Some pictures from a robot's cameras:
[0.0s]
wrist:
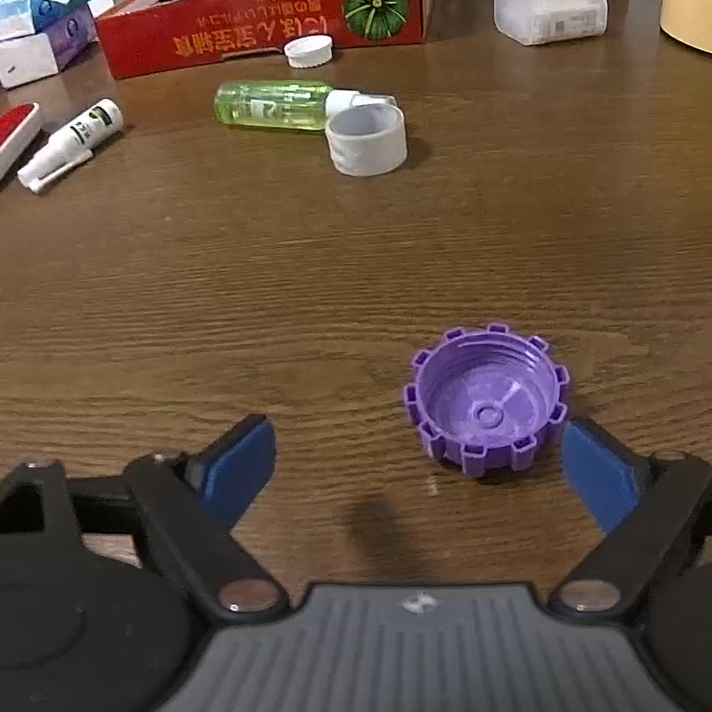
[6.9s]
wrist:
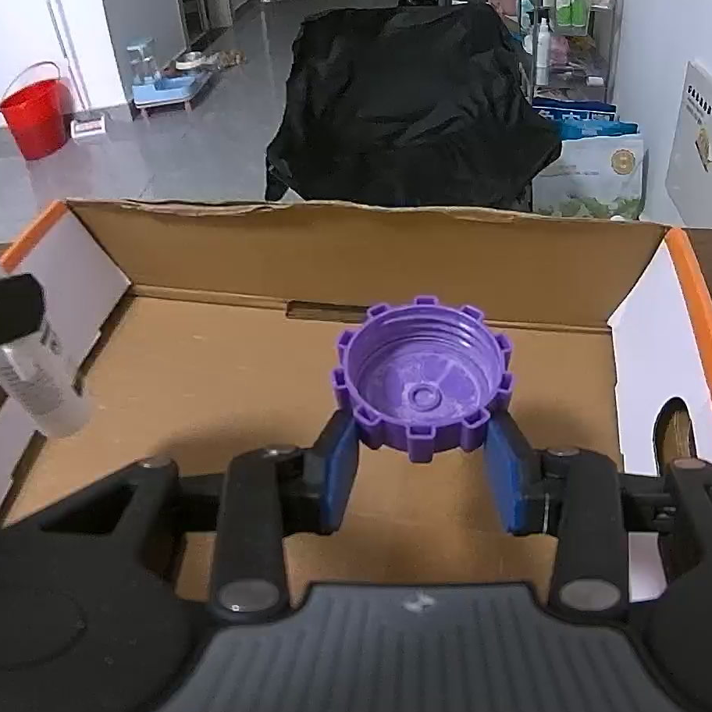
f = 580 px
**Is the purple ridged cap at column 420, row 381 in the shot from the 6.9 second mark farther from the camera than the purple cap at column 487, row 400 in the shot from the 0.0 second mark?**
No

